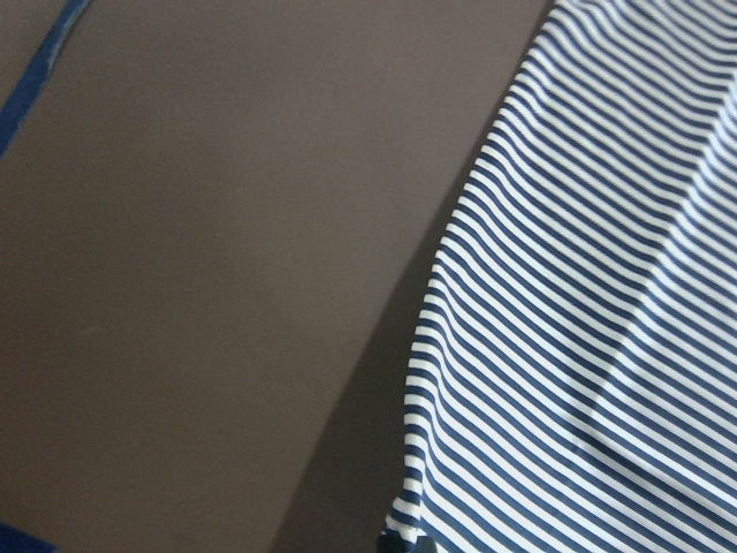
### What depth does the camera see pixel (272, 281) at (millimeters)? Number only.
206

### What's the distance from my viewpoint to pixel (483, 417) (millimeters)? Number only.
197

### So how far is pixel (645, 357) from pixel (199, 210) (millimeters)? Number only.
182

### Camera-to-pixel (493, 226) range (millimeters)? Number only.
212

